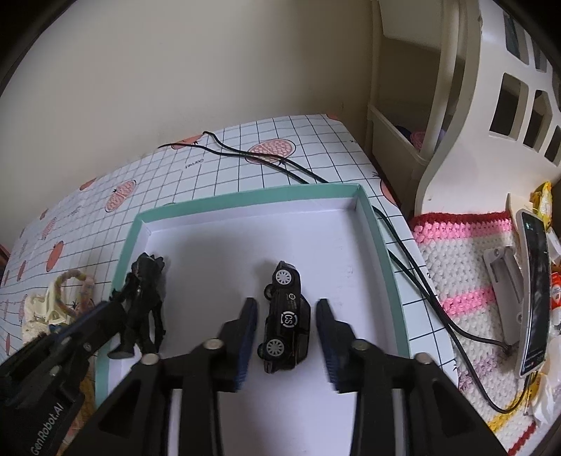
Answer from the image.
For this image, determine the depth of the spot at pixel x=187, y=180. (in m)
~0.259 metres
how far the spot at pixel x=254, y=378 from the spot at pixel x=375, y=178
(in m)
~0.231 metres
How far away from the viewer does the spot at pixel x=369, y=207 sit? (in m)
~0.161 metres
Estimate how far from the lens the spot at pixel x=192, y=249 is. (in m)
~0.188 metres
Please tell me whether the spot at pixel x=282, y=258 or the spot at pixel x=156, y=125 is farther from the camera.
The spot at pixel x=156, y=125
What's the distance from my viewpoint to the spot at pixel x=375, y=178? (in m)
~0.224 metres
